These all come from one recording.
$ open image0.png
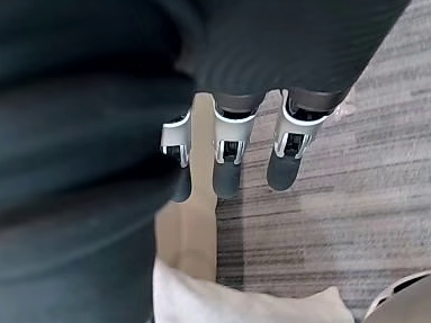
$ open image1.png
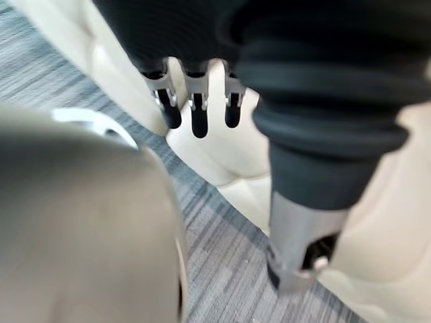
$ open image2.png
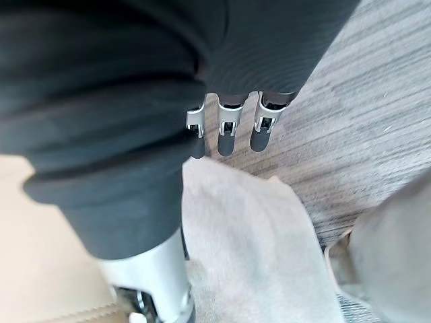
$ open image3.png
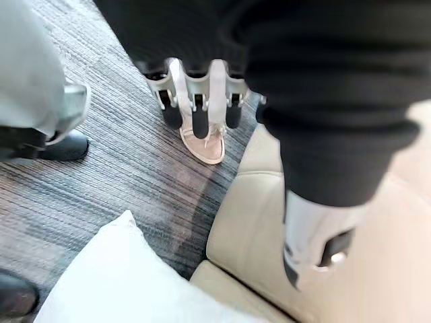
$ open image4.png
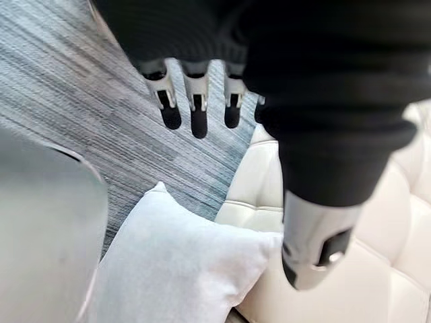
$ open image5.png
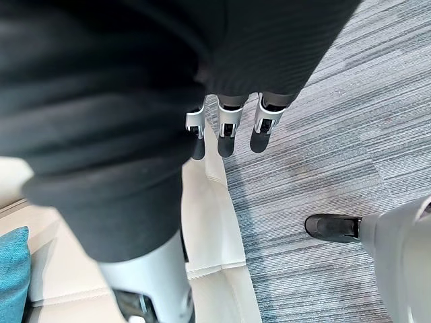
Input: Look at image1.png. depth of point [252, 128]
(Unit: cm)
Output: 31.8
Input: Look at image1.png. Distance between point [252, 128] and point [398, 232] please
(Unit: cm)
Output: 35.9
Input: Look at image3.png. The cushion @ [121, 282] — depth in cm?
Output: 26.6
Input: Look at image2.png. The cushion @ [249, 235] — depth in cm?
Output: 25.8
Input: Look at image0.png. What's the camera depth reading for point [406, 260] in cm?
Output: 53.9
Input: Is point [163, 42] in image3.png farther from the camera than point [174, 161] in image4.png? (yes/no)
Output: no
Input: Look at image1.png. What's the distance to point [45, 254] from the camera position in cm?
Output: 10.9
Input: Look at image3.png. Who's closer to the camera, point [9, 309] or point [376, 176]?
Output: point [376, 176]
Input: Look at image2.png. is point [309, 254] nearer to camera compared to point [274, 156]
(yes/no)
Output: yes
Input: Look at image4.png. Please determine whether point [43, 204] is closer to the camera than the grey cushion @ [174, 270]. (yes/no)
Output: yes
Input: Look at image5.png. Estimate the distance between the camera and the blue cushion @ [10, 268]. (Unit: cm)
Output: 29.0
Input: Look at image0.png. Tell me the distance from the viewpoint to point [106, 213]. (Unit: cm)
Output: 5.2
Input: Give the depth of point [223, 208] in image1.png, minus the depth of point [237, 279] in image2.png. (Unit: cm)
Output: 47.8
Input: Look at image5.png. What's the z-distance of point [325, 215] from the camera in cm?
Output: 52.6
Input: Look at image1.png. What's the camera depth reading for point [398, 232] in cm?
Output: 39.5
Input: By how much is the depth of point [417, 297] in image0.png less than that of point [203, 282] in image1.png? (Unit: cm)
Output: 50.5
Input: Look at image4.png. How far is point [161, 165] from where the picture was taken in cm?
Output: 60.8
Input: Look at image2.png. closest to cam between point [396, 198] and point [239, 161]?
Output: point [396, 198]
